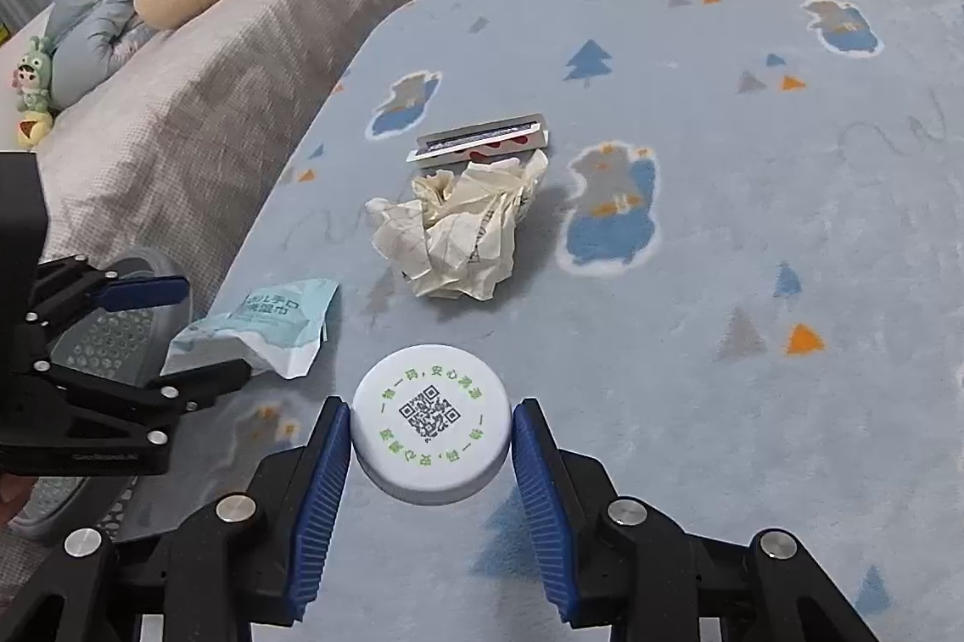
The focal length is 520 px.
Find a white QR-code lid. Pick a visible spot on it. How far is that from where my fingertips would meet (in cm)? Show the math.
Where the fingertips would meet: at (436, 425), depth ≈ 12.9 cm
White QR-code lid: at (428, 411), depth ≈ 11.9 cm
Forward = object depth - fingertip depth = 11.9 - 12.9 = -1.0 cm
Right of the fingertips ≈ -0.2 cm
Down from the fingertips ≈ -0.6 cm
Straight-line distance = sqrt(forward^2 + right^2 + down^2) = sqrt((-1.0)^2 + (-0.2)^2 + (-0.6)^2) = 1.2 cm
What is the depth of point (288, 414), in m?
0.255
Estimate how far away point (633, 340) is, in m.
0.200
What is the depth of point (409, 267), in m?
0.238
